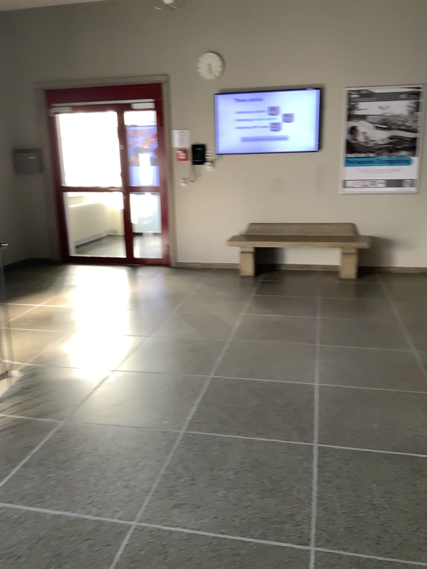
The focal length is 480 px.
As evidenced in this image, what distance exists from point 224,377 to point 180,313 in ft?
4.84

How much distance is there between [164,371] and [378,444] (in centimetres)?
148

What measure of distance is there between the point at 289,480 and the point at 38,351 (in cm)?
233

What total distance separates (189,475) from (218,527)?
341mm

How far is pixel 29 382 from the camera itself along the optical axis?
3160 mm

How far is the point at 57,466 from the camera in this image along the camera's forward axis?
2.26 meters

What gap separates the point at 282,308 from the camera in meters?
4.55

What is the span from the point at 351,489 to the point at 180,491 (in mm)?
737

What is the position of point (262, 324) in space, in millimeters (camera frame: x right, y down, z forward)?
(417, 362, 4137)

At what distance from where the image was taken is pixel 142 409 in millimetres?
2766

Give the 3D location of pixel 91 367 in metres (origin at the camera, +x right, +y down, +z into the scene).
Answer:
(-0.87, 0.59, 3.36)

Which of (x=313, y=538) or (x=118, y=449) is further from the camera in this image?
(x=118, y=449)

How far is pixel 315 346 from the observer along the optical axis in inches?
143

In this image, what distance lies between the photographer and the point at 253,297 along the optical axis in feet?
16.3

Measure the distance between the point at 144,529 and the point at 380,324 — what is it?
284 cm

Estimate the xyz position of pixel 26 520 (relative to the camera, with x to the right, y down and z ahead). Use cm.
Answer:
(-76, 96, 193)

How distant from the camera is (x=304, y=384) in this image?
3.01 meters

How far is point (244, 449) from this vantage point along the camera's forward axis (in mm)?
2350

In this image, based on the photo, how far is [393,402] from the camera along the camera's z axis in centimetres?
276
